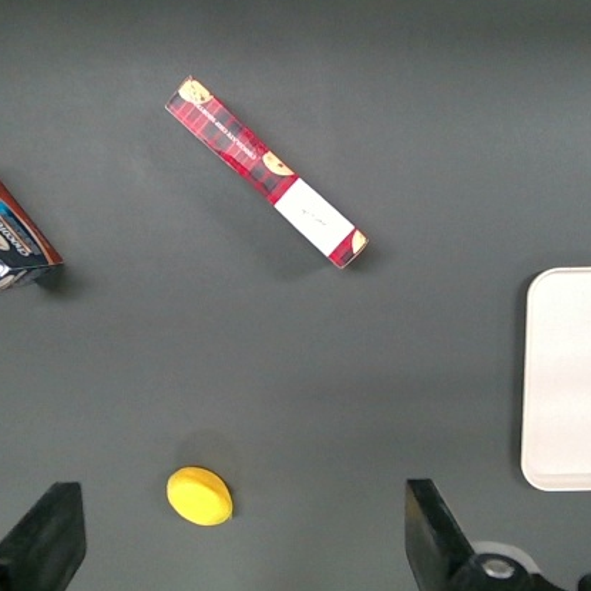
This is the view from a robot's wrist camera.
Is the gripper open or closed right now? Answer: Open
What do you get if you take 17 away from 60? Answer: 43
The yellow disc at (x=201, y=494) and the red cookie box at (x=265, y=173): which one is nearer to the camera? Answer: The red cookie box.
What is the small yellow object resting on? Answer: A plain grey surface
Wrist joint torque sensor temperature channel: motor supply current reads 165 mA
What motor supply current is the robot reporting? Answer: 165 mA
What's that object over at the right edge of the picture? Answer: A white, tray-like object with rounded corners
